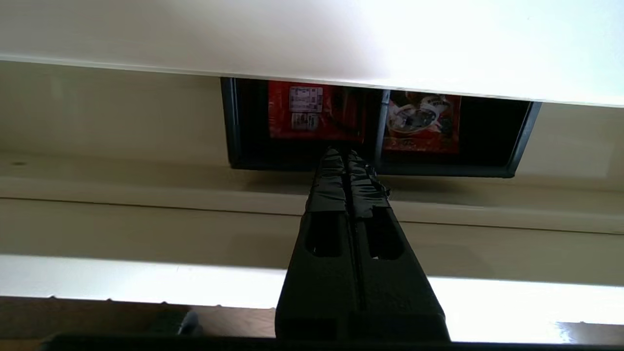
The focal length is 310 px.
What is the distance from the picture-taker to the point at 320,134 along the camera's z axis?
0.622 feet

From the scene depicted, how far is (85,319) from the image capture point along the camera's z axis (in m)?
0.57

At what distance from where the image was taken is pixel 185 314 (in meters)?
0.54

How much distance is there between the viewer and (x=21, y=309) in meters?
0.57

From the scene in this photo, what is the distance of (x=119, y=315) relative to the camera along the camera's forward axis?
55.7cm

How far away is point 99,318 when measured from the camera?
0.57m

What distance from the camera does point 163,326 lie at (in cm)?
52.7
